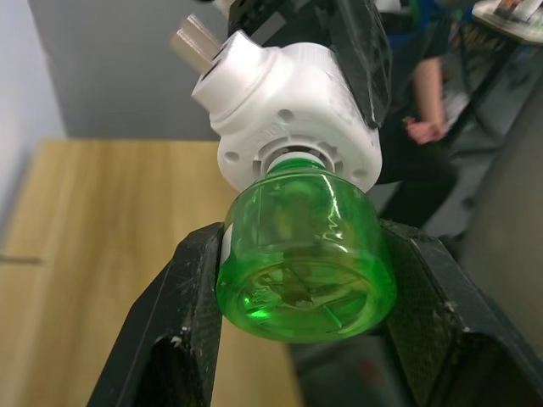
(1) depth from camera for the green bottle at (306, 275)
Answer in a sentence.
Solution: It's about 71 millimeters away.
(2) Does the green bottle at (306, 275) measure wider than 20 millimeters across?
Solution: yes
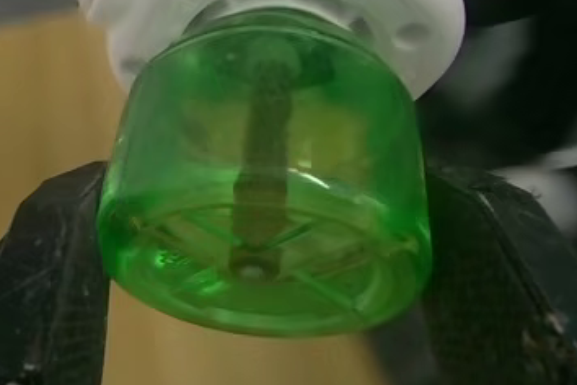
(3) depth from camera for the green liquid bottle at (242, 252)
Answer in a sentence.
Solution: It's about 78 millimeters away.
